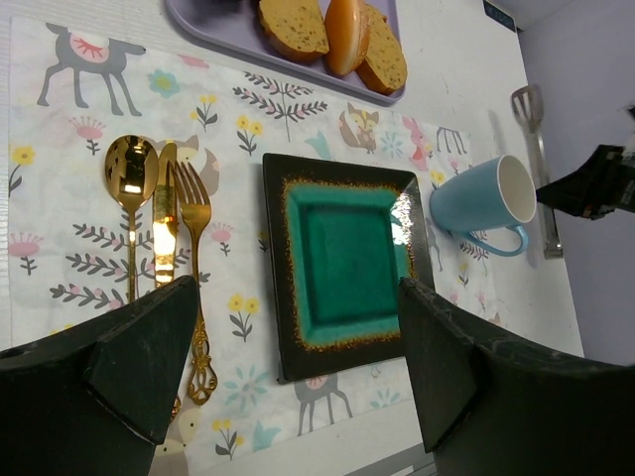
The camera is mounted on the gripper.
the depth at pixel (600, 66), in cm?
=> Pixel (600, 66) lies at roughly 71.5 cm from the camera.
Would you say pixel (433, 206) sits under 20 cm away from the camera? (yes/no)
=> no
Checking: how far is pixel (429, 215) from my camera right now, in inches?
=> From where the picture was taken, pixel (429, 215) is about 20.0 in away.
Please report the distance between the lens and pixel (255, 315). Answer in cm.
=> Along the camera's viewing axis, pixel (255, 315) is 34.7 cm out.
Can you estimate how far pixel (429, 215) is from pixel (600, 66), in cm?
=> The vector from pixel (600, 66) to pixel (429, 215) has a length of 52.4 cm.
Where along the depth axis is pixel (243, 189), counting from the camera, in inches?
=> The z-distance from the camera to pixel (243, 189) is 14.3 in.
